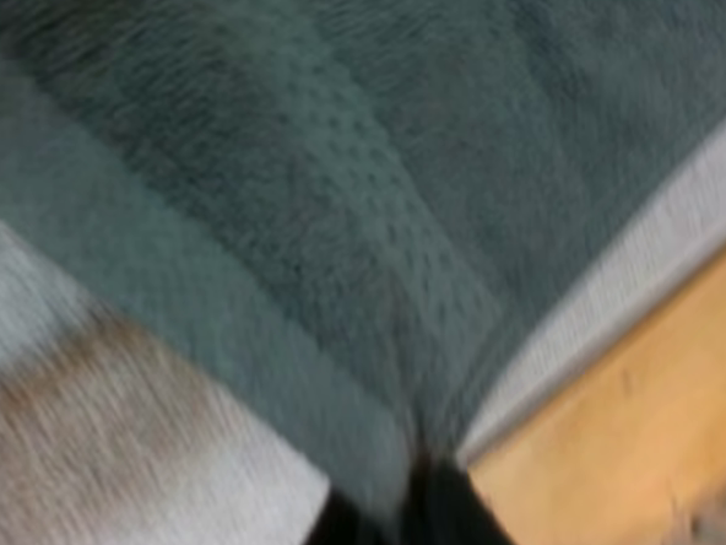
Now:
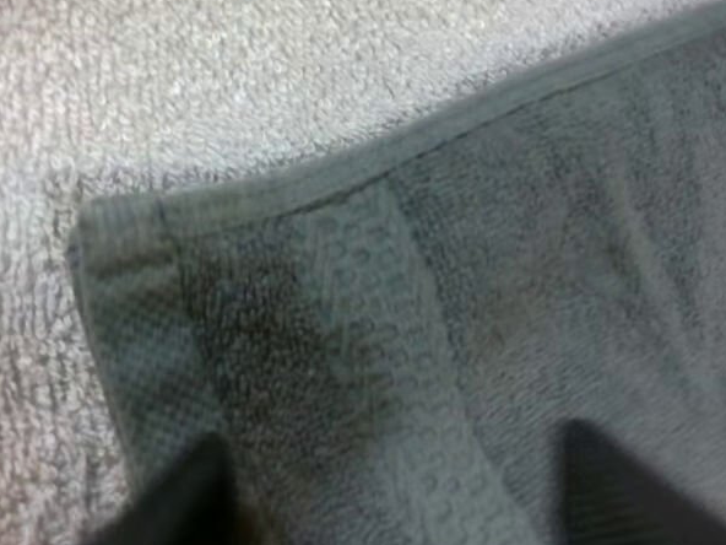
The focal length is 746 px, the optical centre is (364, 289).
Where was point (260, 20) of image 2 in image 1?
out of view
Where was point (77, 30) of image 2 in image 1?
out of view
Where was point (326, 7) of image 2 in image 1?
out of view
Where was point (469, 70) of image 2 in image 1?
out of view
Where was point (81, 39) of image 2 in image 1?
out of view
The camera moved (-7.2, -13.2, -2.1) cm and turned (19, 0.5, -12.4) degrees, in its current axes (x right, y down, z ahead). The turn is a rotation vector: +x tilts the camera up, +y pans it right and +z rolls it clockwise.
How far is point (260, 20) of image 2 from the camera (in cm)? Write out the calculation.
In image 1: out of view, so can't triangulate
Estimated depth ≈ 16.3 cm
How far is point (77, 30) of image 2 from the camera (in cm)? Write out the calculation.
In image 1: out of view, so can't triangulate
Estimated depth ≈ 14.6 cm
